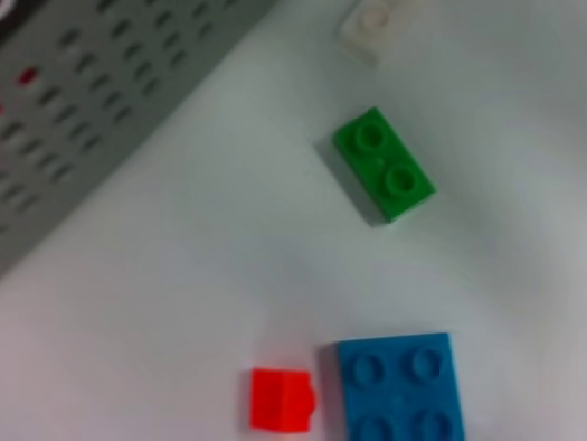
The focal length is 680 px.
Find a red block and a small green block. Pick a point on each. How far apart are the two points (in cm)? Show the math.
Red block: pixel (282, 393), depth ≈ 17.7 cm
Small green block: pixel (369, 144), depth ≈ 20.0 cm
Offset in the image plane ≈ 7.0 cm
Depth offset = 20.0 - 17.7 = 2.3 cm
Total distance = √(offset in the image plane² + depth offset²) = √(7.0² + 2.3²) = 7.4 cm
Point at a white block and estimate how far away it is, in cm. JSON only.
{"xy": [384, 15], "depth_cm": 20.7}
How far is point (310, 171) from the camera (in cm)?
20.7
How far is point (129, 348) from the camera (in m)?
0.194
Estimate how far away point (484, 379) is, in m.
0.193
